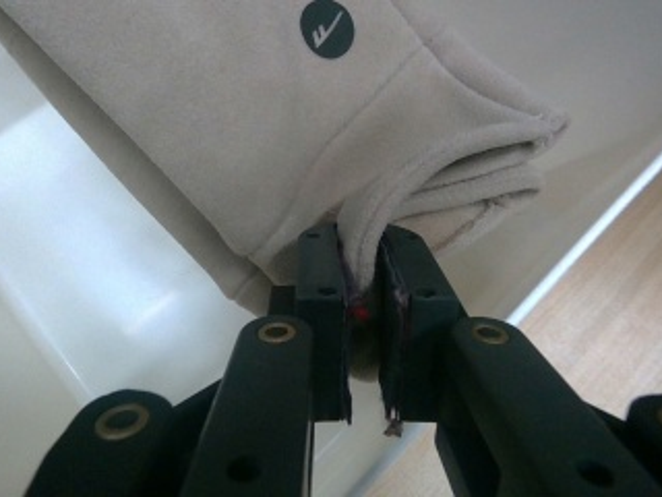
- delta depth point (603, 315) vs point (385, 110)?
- about 2.3 inches
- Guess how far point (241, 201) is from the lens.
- about 5.2 inches
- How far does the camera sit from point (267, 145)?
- about 5.2 inches
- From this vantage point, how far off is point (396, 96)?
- about 5.3 inches
